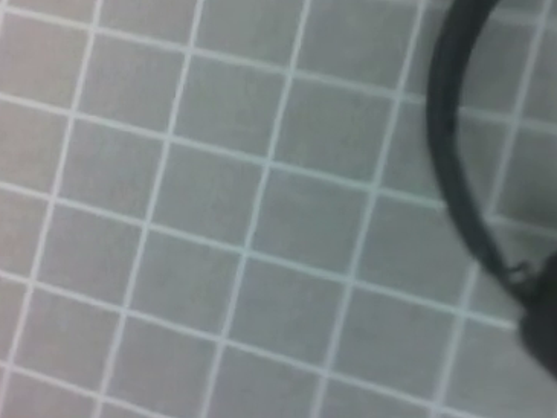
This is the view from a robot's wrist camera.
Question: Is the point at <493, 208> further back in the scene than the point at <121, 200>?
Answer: no

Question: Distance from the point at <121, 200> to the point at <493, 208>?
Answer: 15.9 centimetres

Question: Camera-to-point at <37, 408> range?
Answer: 40.9 centimetres

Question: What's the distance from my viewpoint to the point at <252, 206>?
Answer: 38.0 centimetres

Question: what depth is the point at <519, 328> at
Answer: 32.7 centimetres

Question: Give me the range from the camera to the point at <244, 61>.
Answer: 38.4 centimetres

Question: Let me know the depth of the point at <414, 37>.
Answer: 35.9 centimetres

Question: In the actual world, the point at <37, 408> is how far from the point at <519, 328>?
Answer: 21.2 centimetres

